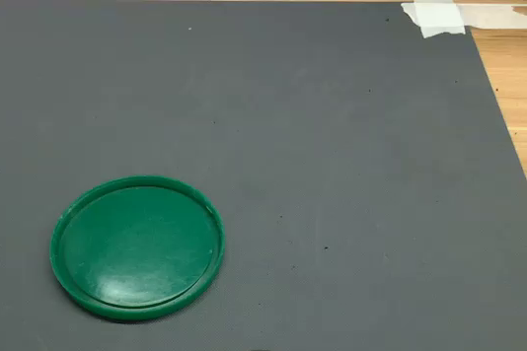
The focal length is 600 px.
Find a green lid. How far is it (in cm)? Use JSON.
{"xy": [137, 245], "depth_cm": 30.1}
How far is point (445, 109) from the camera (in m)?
0.358
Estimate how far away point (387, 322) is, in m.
0.272
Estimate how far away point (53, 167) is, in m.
0.345
